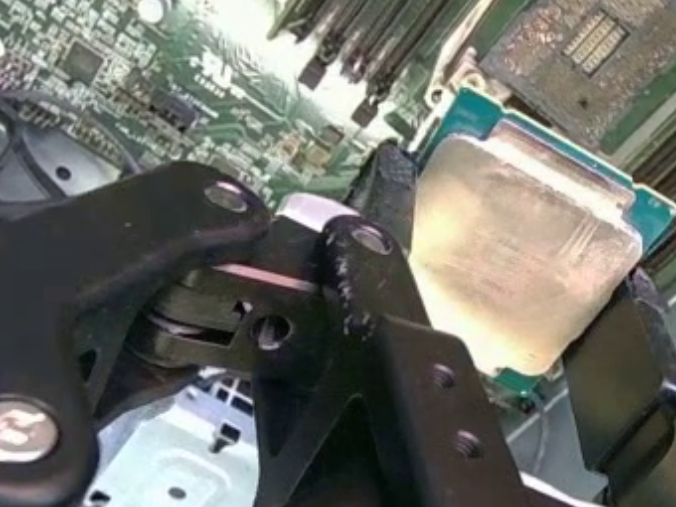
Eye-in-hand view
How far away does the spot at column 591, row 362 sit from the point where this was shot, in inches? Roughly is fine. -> 6 inches, roughly.
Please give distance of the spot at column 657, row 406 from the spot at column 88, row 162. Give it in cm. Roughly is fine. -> Roughly 25 centimetres.
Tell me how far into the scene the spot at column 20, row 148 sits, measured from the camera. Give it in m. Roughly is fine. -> Depth: 0.30 metres.
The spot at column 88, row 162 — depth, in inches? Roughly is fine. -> Estimated at 13 inches.
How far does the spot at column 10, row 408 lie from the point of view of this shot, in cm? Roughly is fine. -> The spot at column 10, row 408 sits about 7 centimetres away.
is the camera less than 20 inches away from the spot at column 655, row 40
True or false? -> True.
